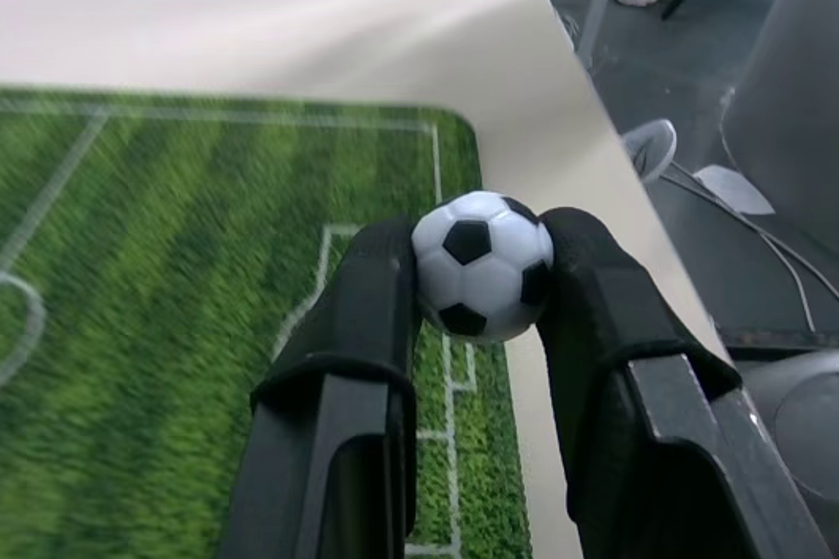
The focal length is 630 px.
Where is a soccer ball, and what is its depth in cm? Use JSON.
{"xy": [482, 247], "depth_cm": 8.7}
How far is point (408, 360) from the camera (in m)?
0.068
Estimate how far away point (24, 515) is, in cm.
11.6
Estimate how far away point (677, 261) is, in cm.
17.7
